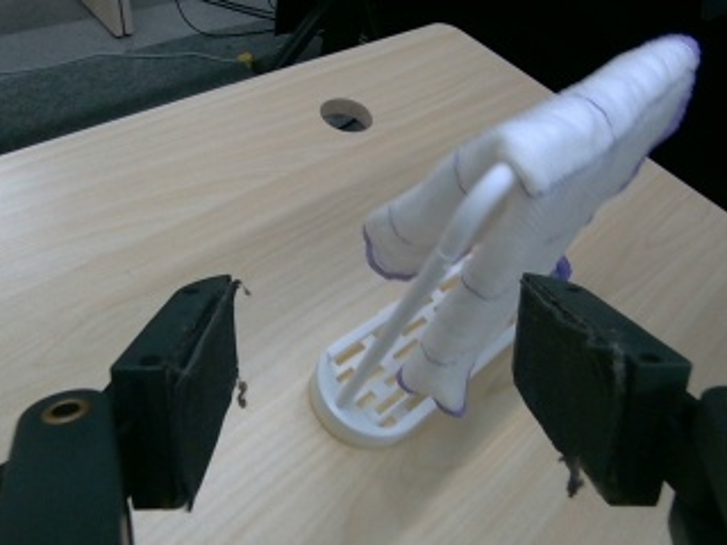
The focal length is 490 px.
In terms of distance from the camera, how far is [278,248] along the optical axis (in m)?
0.343

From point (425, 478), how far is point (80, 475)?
0.248 m

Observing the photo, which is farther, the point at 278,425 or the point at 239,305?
the point at 239,305

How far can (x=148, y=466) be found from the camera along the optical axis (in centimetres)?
6.8

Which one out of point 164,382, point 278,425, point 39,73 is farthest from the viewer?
point 39,73

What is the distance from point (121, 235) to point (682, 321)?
421mm

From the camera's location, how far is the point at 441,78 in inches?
20.80

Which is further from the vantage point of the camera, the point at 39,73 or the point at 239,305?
the point at 39,73

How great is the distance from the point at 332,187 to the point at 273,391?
0.583 feet

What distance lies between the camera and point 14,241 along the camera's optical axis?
295 millimetres

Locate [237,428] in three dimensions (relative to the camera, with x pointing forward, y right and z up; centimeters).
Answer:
(26.4, -6.9, -8.4)

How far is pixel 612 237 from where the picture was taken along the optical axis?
1.430 ft

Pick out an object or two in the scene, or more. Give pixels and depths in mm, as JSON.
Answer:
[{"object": "cloth", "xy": [541, 185], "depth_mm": 143}]

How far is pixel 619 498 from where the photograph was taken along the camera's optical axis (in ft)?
0.237

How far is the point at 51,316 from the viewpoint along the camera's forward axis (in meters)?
0.273

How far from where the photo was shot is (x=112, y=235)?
316 millimetres

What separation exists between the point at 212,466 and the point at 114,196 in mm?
200

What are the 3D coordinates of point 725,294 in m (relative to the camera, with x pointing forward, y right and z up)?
(0.427, 0.303, -0.018)
